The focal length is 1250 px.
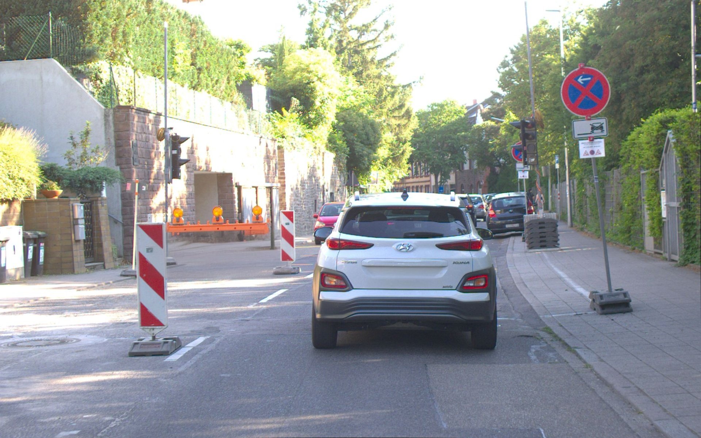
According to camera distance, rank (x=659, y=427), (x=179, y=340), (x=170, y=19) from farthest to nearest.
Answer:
(x=170, y=19) → (x=179, y=340) → (x=659, y=427)

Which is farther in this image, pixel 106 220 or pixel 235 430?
pixel 106 220

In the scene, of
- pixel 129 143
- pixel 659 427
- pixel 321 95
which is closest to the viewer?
pixel 659 427

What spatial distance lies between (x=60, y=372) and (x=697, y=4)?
21.7 m

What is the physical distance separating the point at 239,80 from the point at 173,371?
117 ft

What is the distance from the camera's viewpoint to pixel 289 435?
26.6 ft

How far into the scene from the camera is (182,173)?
31.8m

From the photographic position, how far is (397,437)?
7.82 m

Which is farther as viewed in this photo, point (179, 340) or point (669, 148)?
point (669, 148)

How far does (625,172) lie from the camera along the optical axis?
33823mm

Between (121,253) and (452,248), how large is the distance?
60.4 ft

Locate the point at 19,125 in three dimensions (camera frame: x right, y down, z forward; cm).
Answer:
(-773, -209, 2944)

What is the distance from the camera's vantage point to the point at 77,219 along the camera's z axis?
26497 mm

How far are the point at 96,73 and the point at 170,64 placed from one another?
5496 mm

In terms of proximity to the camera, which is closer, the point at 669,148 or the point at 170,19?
the point at 669,148

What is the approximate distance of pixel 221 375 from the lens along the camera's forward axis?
1065 centimetres

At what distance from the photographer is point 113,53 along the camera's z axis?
1273 inches

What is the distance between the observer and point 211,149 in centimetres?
3731

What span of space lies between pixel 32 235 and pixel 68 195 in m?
1.91

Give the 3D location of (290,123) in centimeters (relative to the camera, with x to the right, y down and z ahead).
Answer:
(-238, -374, 5196)

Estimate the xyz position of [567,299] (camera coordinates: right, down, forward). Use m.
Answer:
(2.96, 1.14, 16.87)

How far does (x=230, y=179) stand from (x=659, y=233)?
64.8 feet

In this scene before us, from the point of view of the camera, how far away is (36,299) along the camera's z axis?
774 inches
